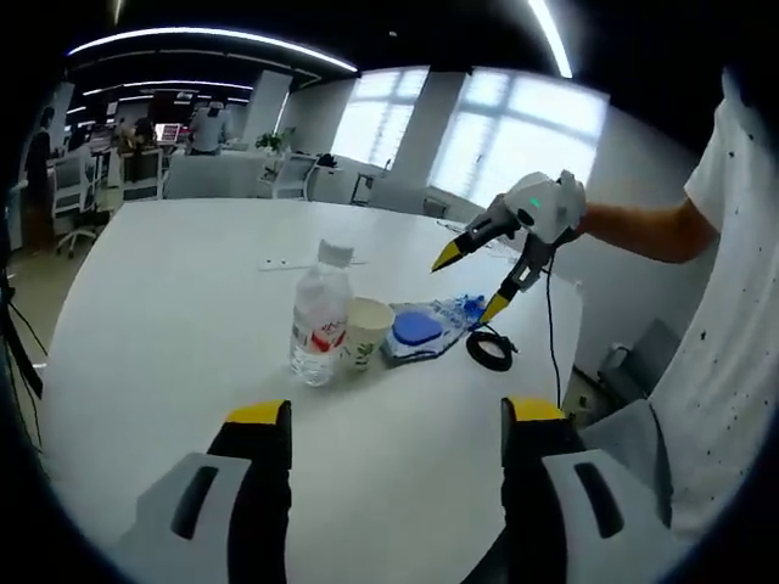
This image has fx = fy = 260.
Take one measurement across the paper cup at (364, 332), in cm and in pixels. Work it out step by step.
Physical size ≈ 9.5 cm
Opposite edges: (353, 367), (375, 300)
Apparent size = √((375 - 353)² + (367 - 300)²) = 71 px
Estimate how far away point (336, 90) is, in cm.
387.7
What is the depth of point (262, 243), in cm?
56.8
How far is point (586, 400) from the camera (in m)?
1.684
